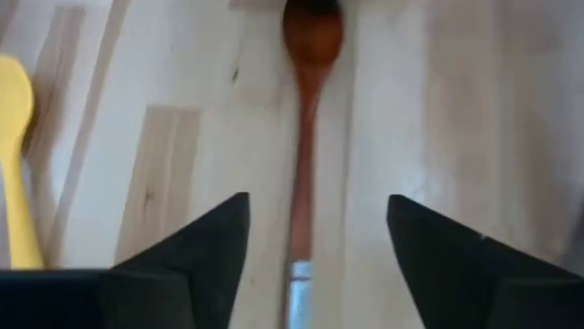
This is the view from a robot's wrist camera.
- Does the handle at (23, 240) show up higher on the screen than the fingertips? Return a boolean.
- False
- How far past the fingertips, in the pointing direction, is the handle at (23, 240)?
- 59 mm
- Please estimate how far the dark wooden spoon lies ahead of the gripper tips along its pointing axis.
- 132 mm
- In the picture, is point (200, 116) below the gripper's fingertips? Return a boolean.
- False
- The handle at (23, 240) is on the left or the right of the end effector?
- Left
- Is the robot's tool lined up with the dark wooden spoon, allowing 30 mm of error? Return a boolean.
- False
